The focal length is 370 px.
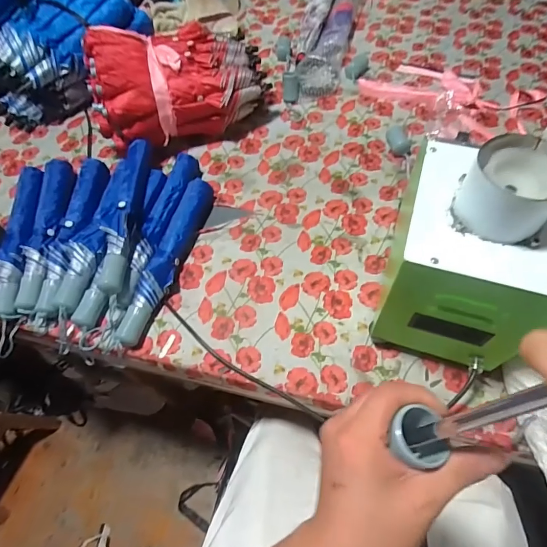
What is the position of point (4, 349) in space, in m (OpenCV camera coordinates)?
(-0.449, 0.127, 0.620)

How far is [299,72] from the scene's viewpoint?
910 millimetres

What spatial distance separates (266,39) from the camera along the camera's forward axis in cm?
100.5

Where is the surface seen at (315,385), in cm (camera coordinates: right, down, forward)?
(6.4, 16.7, 55.7)

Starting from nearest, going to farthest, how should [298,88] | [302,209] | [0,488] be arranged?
[302,209]
[298,88]
[0,488]

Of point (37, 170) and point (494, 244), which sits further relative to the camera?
point (37, 170)

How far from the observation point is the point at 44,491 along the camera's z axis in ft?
3.729

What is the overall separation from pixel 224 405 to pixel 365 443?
1.117 meters

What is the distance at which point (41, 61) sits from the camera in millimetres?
807

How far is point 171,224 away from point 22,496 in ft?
3.377

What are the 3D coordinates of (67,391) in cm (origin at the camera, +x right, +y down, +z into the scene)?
(-71.8, 40.9, 129.5)

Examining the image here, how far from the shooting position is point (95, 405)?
1.218 metres

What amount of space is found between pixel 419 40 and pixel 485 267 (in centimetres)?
87.2

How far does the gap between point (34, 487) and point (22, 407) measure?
288 mm

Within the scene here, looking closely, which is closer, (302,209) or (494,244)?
(494,244)

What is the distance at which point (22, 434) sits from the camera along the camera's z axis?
1.216 m

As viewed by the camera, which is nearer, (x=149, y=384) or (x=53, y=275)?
(x=53, y=275)

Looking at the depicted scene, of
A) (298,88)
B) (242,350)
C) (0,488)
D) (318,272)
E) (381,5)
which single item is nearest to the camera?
(242,350)

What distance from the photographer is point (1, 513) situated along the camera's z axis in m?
1.066

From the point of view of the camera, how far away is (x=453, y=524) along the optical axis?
481 millimetres

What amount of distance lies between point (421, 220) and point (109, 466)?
1239 millimetres

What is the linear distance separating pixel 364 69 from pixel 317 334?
2.310ft

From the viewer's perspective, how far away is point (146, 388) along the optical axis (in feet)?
4.143
